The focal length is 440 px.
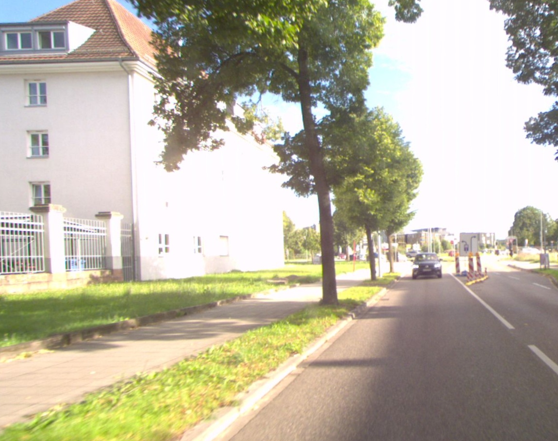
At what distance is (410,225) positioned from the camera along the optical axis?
30885 mm

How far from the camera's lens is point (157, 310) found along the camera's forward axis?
43.3 feet

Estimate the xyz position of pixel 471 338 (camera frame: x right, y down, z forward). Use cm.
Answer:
(372, 229, 784)

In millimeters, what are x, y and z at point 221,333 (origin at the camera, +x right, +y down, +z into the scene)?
(-1067, 2370, 9887)

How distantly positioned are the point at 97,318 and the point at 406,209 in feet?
75.7

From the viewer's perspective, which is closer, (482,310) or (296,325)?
(296,325)

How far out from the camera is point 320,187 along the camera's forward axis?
1231 cm

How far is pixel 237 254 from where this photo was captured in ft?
124

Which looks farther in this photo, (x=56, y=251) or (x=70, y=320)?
(x=56, y=251)

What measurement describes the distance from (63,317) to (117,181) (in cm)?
1526

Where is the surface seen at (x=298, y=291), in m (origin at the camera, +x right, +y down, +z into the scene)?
(0.98, 3.03, 19.31)

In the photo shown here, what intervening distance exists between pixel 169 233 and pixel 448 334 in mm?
23078

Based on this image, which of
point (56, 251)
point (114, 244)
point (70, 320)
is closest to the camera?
point (70, 320)

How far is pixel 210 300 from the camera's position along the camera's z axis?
49.2 feet

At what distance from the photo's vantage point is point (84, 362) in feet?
26.2

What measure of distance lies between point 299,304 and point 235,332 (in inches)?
185

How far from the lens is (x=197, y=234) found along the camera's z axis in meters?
32.4

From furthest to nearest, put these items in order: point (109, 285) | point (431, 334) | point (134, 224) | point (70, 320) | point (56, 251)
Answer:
1. point (134, 224)
2. point (109, 285)
3. point (56, 251)
4. point (70, 320)
5. point (431, 334)

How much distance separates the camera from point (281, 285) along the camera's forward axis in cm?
2060

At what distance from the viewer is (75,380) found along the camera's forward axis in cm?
691

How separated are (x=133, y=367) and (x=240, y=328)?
3411 millimetres

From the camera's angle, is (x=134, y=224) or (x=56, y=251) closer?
(x=56, y=251)

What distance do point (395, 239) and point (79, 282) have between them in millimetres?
20813
